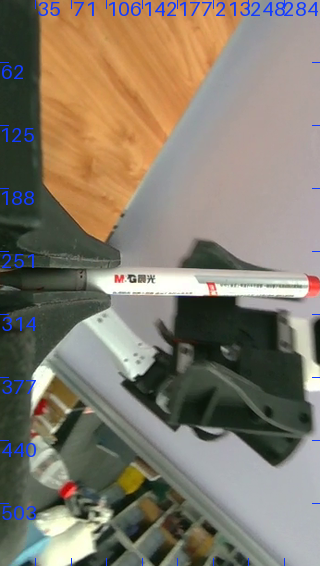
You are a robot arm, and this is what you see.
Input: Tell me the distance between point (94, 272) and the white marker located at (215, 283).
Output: 0.047 meters.
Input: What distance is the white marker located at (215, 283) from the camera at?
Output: 0.149 meters.
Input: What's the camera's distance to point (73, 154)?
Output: 0.643 meters.
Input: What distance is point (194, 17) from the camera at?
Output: 0.685 meters.
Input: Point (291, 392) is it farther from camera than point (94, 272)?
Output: Yes.
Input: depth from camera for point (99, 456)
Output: 4.388 meters.
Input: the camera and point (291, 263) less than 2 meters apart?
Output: Yes.
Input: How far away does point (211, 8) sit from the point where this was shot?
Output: 0.701 meters.
